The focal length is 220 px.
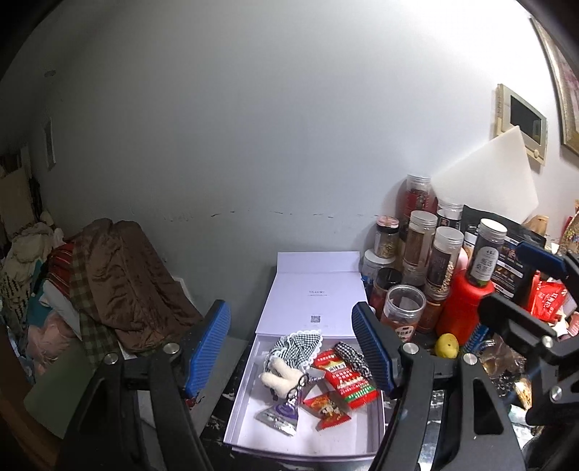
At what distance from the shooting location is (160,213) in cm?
70.3

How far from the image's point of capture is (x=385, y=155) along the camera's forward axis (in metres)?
0.451

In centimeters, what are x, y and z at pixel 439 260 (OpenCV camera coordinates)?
(27.6, 2.8, 34.0)

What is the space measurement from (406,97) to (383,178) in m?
0.212

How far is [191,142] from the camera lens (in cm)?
55.4

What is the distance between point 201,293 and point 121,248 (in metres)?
0.367

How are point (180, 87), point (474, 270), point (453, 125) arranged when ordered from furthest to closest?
1. point (180, 87)
2. point (453, 125)
3. point (474, 270)

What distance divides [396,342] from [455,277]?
40.0 centimetres

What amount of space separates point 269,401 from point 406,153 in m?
0.584

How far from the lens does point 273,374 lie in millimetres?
282

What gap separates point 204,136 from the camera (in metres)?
0.537

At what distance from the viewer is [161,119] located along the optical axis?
0.538 meters

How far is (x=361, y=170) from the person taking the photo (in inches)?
19.02

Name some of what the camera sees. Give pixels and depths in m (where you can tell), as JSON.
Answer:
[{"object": "silver-purple sachet", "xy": [278, 416], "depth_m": 0.269}, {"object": "black-and-white checked fabric scrunchie", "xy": [353, 355], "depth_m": 0.337}, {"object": "smaller red packet", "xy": [327, 407], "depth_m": 0.271}, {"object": "box stand clear plastic jars", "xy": [403, 313]}, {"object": "shallow white cardboard box", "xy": [242, 409], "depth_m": 0.284}, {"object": "brown quilted blanket", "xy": [126, 282], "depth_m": 0.569}]

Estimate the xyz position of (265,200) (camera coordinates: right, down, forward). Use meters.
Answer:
(-0.062, -0.120, 0.583)

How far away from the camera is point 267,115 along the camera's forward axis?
18.73 inches

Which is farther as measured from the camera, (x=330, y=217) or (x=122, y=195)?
(x=122, y=195)
